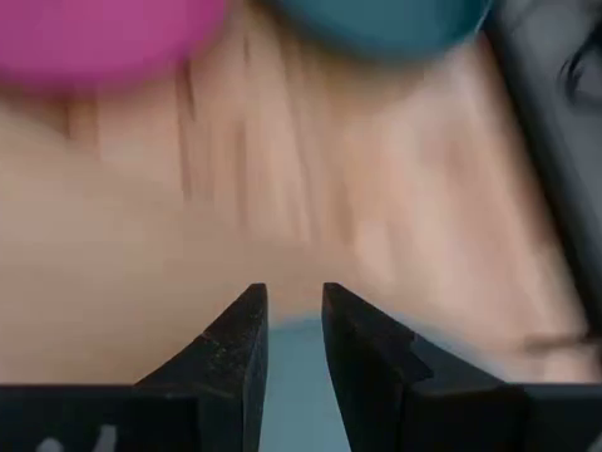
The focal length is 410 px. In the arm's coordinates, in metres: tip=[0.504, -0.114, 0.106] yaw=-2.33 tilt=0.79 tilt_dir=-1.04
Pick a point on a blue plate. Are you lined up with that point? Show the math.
Blue plate: pixel (381, 29)
Where the gripper would land if lowered vertically: (223, 345)
Error right in the picture ≈ 0.112 m
Error up in the picture ≈ 0.238 m
Picture right, in the arm's axes = (cos(yaw), sin(yaw)) = (cos(-2.33), sin(-2.33)) = (-0.688, -0.725)
Picture up, in the arm's axes = (-sin(yaw), cos(yaw)) = (0.725, -0.688)
Move = error right × picture right + error up × picture up = 0.112 × (-0.688, -0.725) + 0.238 × (0.725, -0.688) = (0.095, -0.245) m
Goal = tip + move = (0.504, -0.114) + (0.095, -0.245) = (0.599, -0.359) m
Distance to move = √(0.095² + (-0.245)²) = 0.263 m
Lined up (within 0.02 m)? 0.263 ≥ 0.02, so no
